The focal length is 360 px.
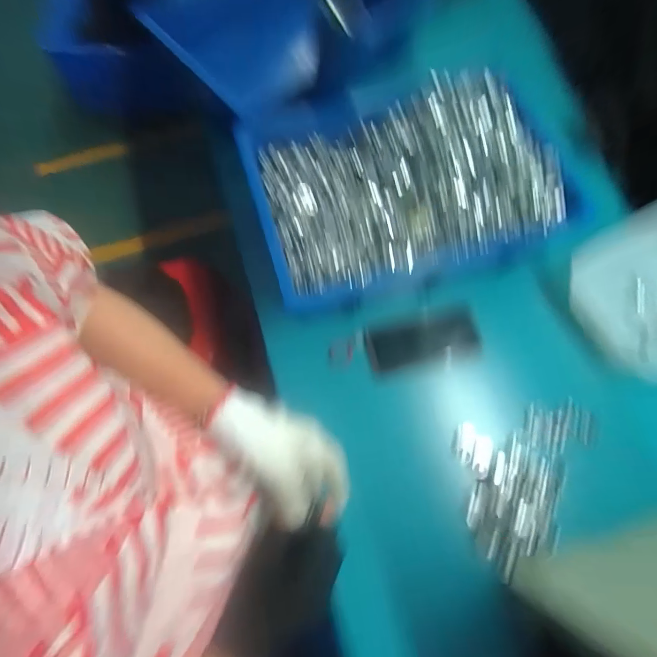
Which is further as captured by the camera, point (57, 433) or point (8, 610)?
point (57, 433)

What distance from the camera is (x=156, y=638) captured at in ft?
0.847

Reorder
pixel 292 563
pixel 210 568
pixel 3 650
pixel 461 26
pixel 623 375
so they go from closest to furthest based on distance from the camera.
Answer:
pixel 3 650, pixel 210 568, pixel 292 563, pixel 623 375, pixel 461 26

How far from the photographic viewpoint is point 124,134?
177.5 cm

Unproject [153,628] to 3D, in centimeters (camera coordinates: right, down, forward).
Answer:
(-12.5, 21.5, 25.9)

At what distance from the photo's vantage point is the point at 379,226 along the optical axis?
54.0cm

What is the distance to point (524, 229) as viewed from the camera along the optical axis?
0.543 metres

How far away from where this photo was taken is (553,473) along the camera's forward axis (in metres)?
0.494

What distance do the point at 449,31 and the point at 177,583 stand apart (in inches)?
38.59

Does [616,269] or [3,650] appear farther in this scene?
[616,269]

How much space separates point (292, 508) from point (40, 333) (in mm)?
251

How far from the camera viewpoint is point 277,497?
346mm

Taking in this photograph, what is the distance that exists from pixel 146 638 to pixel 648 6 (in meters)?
1.183

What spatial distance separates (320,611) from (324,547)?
49 mm

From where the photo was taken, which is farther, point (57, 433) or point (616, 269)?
point (616, 269)

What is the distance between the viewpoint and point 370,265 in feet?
1.717

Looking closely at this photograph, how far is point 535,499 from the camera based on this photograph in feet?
1.582

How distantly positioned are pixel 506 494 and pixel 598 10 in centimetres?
90.7

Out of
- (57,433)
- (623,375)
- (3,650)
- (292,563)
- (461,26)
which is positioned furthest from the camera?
(461,26)

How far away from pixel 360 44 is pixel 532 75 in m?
0.358

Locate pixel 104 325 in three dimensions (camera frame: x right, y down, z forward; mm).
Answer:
(-204, -2, 331)

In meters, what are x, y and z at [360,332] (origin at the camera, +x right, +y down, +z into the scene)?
(0.051, 0.006, 0.579)

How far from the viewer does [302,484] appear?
350mm
